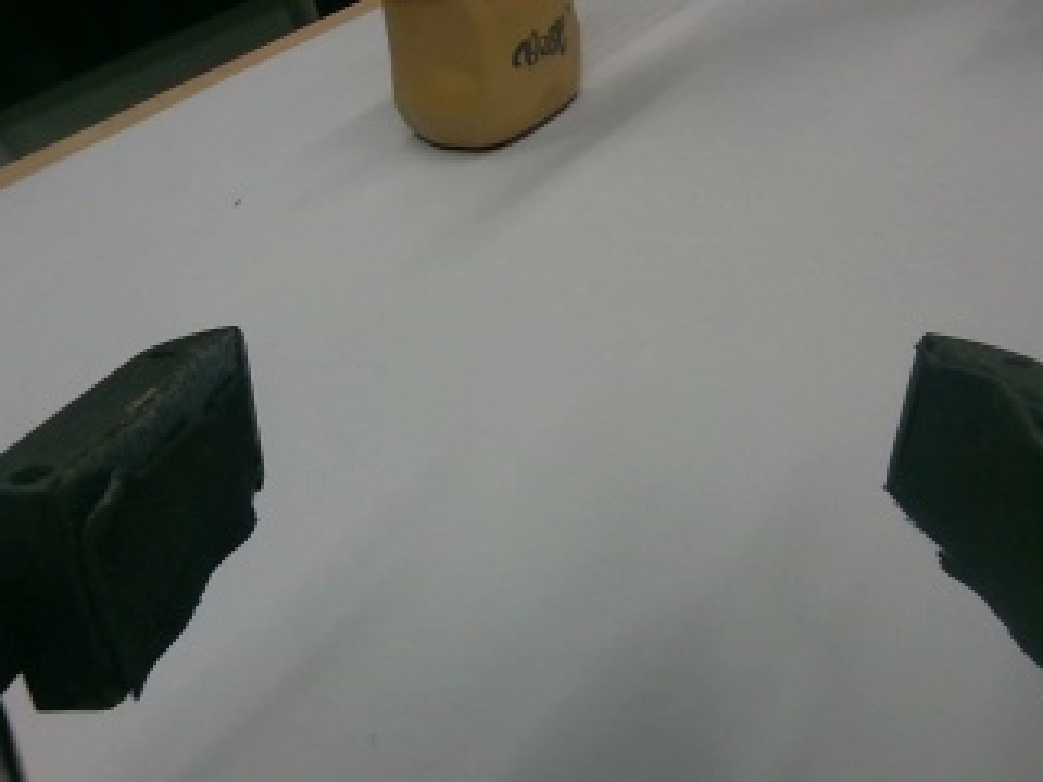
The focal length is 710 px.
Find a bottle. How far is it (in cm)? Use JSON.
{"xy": [484, 53], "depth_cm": 26.7}
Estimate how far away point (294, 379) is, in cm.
21.1
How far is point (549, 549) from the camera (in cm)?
15.6
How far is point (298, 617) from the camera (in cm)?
15.4
